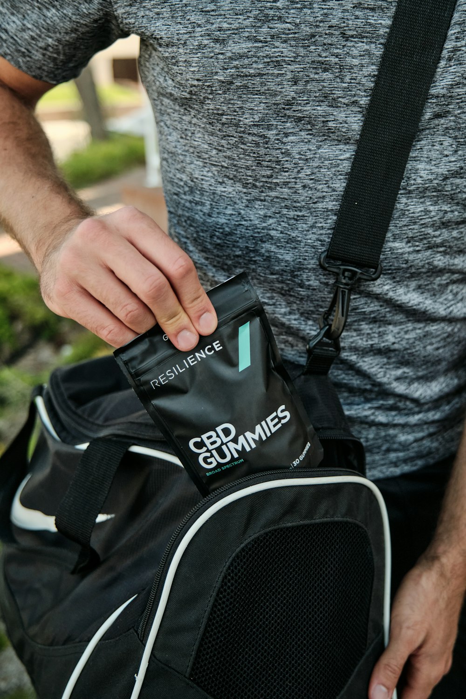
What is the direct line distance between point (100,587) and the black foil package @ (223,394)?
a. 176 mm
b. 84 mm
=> a. 176 mm
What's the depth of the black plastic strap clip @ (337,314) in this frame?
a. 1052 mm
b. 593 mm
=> b. 593 mm
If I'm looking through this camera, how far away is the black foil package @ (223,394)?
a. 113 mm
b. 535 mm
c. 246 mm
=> b. 535 mm
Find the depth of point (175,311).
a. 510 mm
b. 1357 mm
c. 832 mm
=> a. 510 mm
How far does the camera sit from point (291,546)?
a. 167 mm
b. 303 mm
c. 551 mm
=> c. 551 mm
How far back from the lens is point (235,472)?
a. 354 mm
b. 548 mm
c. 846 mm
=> b. 548 mm
